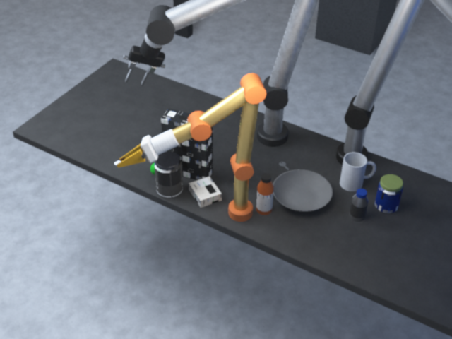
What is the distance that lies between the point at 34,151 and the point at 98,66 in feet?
2.62

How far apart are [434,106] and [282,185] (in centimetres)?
186.6

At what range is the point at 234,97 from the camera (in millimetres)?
1727

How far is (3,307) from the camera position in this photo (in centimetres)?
264.5

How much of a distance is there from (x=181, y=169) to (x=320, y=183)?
0.44 metres

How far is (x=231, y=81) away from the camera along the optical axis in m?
3.82

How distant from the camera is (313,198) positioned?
2079mm

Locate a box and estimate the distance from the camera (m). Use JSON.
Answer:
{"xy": [205, 191], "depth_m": 2.058}

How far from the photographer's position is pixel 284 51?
6.714 feet

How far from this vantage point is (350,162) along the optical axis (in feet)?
6.94

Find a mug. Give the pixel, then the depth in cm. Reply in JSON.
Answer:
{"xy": [354, 171], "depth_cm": 205.1}

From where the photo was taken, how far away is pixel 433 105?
3.67m

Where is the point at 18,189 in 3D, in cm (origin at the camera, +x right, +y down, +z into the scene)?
(-97.7, 9.4, 314.7)

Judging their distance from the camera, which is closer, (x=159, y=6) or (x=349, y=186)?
(x=159, y=6)

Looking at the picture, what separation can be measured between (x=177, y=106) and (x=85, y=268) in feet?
2.76

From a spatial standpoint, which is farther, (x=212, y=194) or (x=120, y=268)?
(x=120, y=268)

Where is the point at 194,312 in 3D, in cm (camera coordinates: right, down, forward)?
(-12.4, 56.2, 263.4)

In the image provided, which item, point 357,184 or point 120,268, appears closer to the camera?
point 357,184

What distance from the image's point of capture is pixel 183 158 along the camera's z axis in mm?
2100
